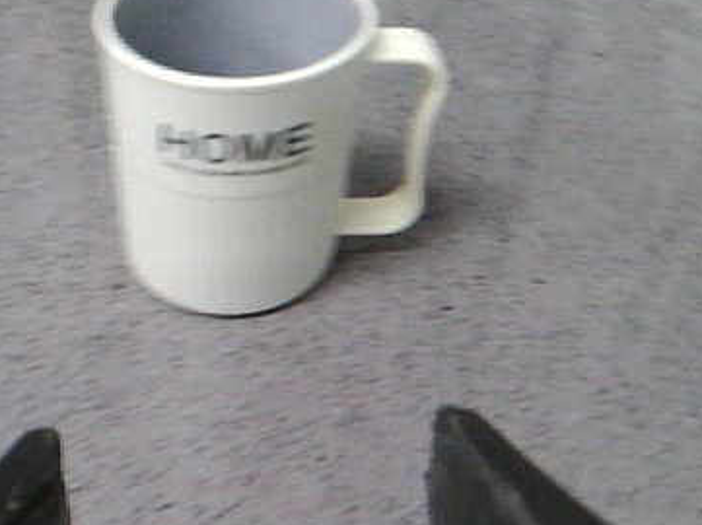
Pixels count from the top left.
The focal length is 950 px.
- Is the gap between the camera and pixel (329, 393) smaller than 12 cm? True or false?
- false
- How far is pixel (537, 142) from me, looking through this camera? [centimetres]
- It's 40.0 cm away.
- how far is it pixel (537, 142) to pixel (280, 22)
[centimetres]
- Roughly 13.4 cm.
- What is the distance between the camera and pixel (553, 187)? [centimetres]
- About 37.8 cm from the camera.
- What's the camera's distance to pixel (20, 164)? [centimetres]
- About 36.5 cm.
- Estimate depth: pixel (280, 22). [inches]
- The camera is 12.4 in from pixel (280, 22).
